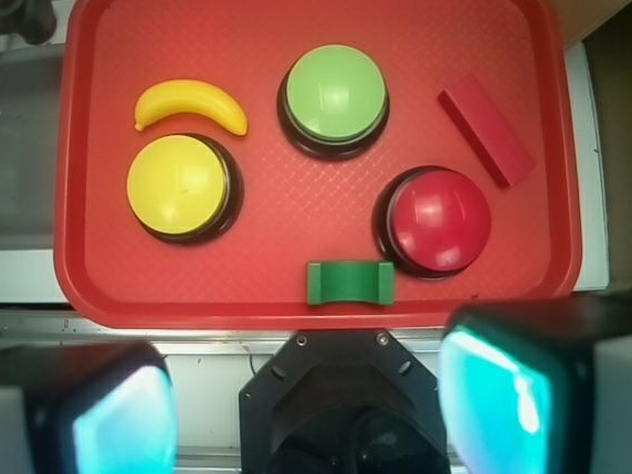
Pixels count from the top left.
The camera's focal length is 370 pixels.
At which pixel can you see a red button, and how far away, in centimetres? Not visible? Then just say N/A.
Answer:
column 438, row 221, 25.2 centimeters
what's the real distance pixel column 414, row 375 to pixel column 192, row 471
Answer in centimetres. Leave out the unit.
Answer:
18.8
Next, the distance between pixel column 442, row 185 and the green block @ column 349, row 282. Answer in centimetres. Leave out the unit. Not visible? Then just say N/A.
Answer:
9.7
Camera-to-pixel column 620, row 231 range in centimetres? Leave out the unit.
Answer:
29.4
